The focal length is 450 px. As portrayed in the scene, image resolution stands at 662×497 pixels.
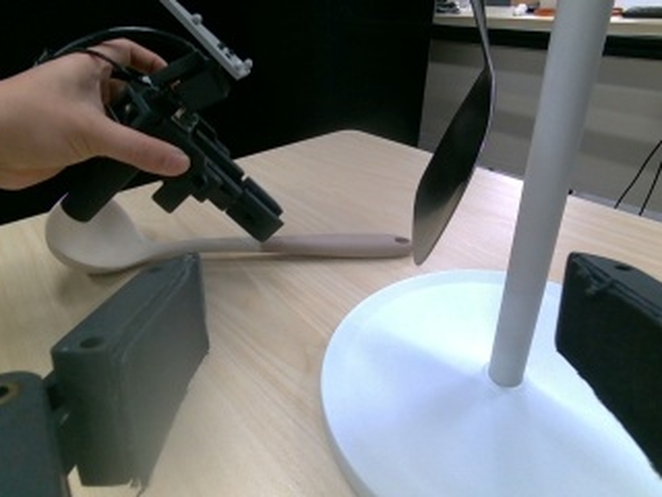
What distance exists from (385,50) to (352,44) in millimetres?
128

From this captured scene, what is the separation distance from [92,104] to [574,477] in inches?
12.55

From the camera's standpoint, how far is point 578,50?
0.157 m

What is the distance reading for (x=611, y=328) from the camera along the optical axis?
0.270 ft

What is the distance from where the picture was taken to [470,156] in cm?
16.4

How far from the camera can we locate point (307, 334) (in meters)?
0.297

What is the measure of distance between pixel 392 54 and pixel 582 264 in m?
1.354

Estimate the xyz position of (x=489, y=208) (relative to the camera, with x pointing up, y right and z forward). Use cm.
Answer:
(4.0, 15.8, 44.4)

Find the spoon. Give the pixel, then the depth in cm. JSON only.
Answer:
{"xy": [216, 247], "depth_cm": 38.8}

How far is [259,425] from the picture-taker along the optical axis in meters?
0.238

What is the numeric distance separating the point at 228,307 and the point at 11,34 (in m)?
1.048

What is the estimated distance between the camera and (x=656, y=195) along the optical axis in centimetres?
122.8

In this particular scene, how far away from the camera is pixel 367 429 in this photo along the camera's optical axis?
0.221 metres

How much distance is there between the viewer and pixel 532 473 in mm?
196

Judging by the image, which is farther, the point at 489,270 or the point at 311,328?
the point at 489,270

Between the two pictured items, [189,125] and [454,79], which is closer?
[189,125]

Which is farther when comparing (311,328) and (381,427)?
(311,328)

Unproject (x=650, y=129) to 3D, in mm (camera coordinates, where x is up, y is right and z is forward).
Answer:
(321, 864, 1183)
